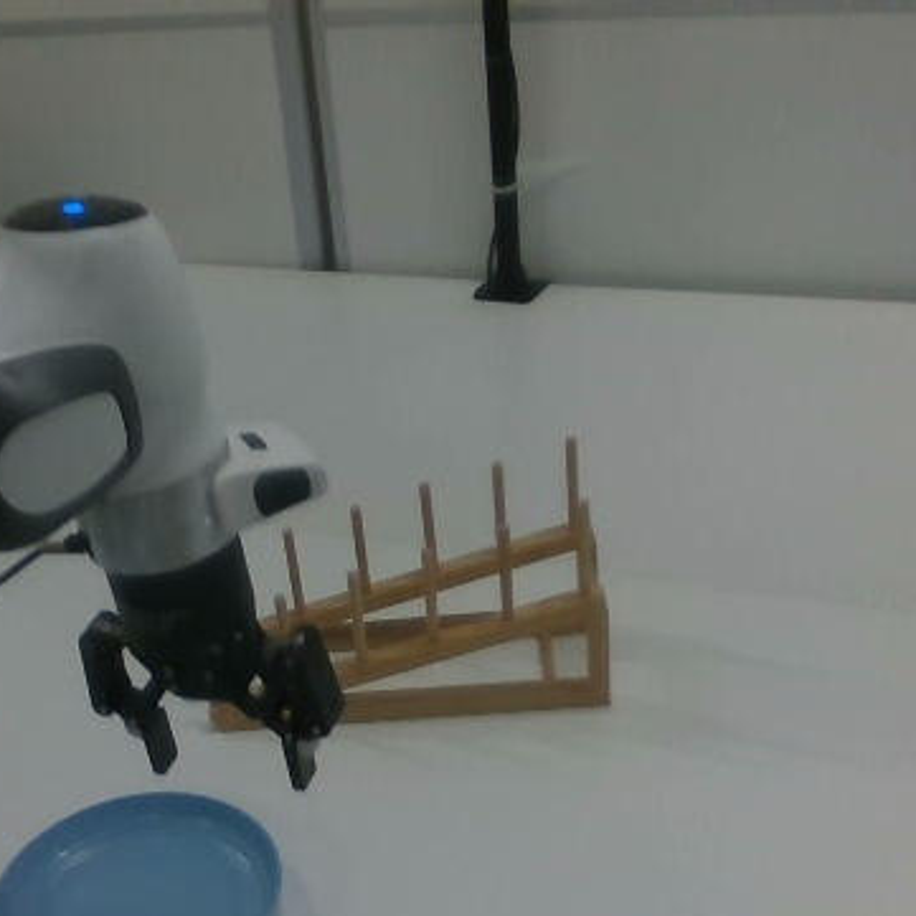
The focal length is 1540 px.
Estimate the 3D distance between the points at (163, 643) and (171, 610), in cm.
2.2
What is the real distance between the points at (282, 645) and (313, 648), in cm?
1.7
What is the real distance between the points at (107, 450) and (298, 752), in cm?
24.2
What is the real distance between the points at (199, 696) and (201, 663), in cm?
2.6
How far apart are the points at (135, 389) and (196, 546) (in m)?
0.093
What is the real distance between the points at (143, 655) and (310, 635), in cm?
9.9
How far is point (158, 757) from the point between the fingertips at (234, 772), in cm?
4.6
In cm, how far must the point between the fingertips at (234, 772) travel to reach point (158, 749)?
4.7
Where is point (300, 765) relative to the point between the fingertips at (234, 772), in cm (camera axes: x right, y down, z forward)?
3.8, -0.8, -3.6
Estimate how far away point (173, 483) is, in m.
0.750
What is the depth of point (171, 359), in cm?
72.3
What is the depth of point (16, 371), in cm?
66.8
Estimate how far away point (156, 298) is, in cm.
70.9
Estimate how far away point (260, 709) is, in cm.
83.9
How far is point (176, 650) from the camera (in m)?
0.809
